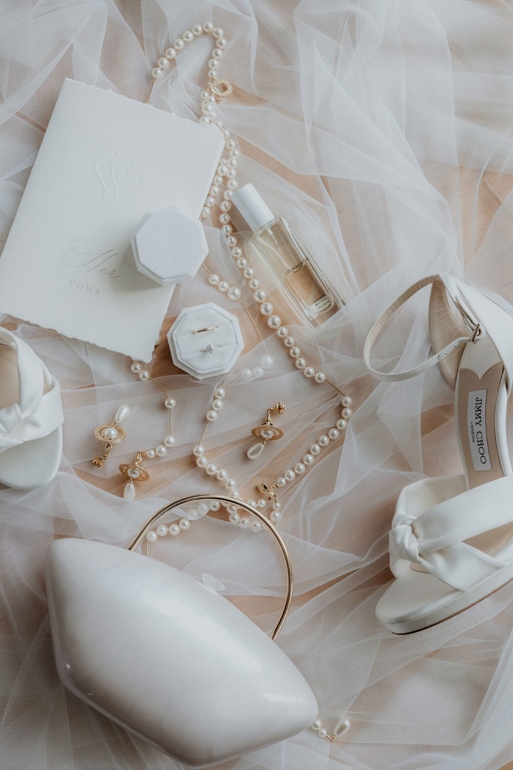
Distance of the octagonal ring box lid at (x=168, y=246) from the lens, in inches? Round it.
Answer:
approximately 19 inches
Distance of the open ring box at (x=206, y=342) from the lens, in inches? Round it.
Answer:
approximately 19 inches
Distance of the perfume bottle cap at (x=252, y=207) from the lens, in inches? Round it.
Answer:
approximately 19 inches
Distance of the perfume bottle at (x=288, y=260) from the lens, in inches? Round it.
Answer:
approximately 20 inches
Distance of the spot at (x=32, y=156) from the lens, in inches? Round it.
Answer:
approximately 20 inches
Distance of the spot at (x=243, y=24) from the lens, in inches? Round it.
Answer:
approximately 20 inches
